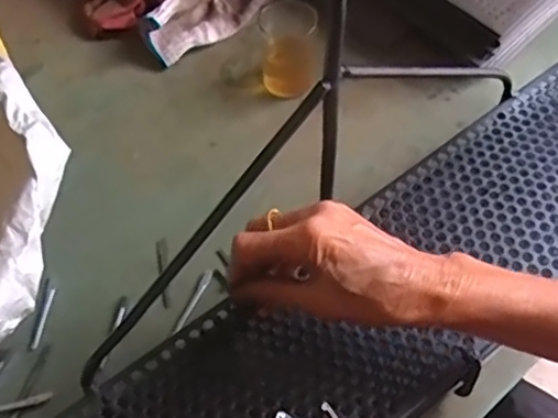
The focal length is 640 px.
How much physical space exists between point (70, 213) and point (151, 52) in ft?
0.69

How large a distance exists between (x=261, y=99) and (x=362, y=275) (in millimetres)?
341

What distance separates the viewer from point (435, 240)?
1.598 feet

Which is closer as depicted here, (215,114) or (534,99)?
(534,99)

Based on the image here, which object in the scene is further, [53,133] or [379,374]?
[53,133]

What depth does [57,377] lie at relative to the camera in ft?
1.68

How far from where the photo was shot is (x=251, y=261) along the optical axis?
0.39 meters

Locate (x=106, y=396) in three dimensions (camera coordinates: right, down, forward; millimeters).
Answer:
(-118, 128, 442)

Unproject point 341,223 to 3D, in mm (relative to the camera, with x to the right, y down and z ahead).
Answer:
(37, 9, 383)

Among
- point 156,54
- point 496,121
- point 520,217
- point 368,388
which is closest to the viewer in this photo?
point 368,388

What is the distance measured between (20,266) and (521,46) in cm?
50.6

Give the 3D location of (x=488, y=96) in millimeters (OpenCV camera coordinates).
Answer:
(218, -118, 667)

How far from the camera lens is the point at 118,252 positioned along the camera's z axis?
57.3 centimetres

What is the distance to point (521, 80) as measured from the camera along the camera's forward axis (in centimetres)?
64.6

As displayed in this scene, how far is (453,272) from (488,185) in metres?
0.15

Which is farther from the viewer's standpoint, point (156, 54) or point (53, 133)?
point (156, 54)

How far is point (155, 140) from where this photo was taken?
63.5cm

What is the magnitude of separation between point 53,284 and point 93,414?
162mm

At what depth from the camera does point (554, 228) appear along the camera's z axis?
48.0 cm

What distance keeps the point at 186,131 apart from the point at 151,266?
155mm

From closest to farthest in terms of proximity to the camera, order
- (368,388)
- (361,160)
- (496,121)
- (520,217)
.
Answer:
(368,388) → (520,217) → (496,121) → (361,160)

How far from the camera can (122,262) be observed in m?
0.57

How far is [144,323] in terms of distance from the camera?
0.53 meters
